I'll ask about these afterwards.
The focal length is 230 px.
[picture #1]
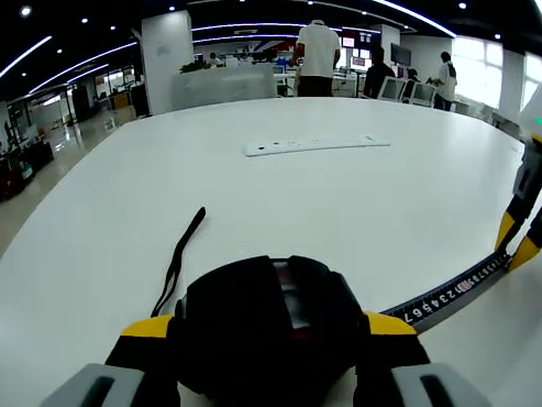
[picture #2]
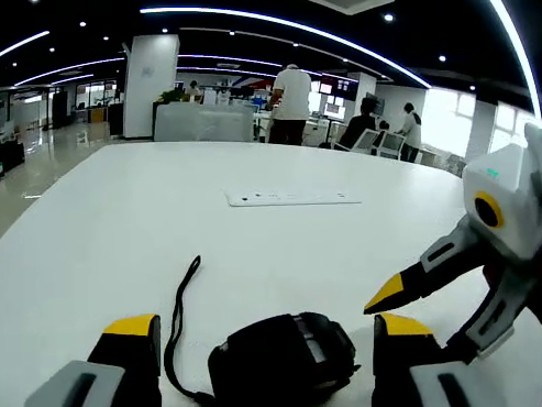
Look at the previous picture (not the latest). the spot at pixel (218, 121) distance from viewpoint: 60 cm
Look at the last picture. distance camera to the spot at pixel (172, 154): 68 cm
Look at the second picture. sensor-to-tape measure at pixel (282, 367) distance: 8 cm
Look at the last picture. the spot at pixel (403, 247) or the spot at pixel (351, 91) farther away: the spot at pixel (351, 91)
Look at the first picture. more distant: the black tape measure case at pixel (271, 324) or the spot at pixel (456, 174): the spot at pixel (456, 174)
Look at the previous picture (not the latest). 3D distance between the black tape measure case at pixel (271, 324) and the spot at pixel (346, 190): 24 cm
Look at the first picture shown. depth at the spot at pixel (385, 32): 442 cm
